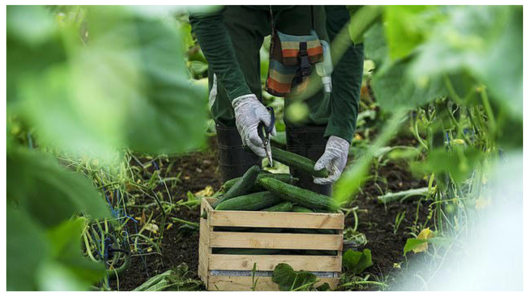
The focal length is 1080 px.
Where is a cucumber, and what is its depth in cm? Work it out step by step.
Location: (299, 194)
Endpoints: (258, 182), (337, 208)
Apparent size = sqrt((337 - 258)**2 + (208 - 182)**2) = 83 px
Physical size ~ 25.5 cm
Distance from the camera = focal length * physical size / apparent size = 1080 * 25.5 / 83 = 331.8 cm
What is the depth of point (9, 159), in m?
1.708
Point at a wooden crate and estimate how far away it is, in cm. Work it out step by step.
Location: (267, 242)
Endpoints: (198, 251), (342, 243)
Apparent size = sqrt((342 - 198)**2 + (251 - 243)**2) = 144 px
Physical size ~ 42.6 cm
Distance from the camera = focal length * physical size / apparent size = 1080 * 42.6 / 144 = 319.5 cm
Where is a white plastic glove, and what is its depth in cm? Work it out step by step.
Location: (251, 121)
Endpoints: (245, 95), (259, 156)
Apparent size = sqrt((259 - 245)**2 + (156 - 95)**2) = 63 px
Physical size ~ 19.3 cm
Distance from the camera = focal length * physical size / apparent size = 1080 * 19.3 / 63 = 330.9 cm
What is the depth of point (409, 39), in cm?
165.6
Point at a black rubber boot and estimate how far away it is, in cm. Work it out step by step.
Location: (310, 150)
Endpoints: (302, 127), (316, 192)
Apparent size = sqrt((316 - 302)**2 + (192 - 127)**2) = 66 px
Physical size ~ 23.2 cm
Distance from the camera = focal length * physical size / apparent size = 1080 * 23.2 / 66 = 379.6 cm
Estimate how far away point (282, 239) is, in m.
3.179
